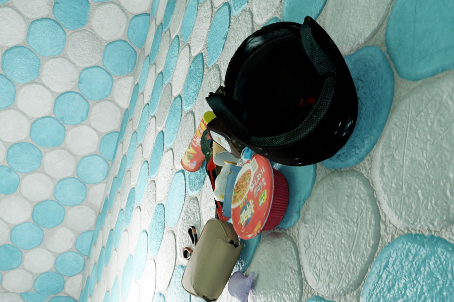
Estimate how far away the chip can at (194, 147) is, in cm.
144.2
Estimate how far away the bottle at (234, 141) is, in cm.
113.0
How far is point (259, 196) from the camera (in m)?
0.988
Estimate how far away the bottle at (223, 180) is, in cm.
121.4
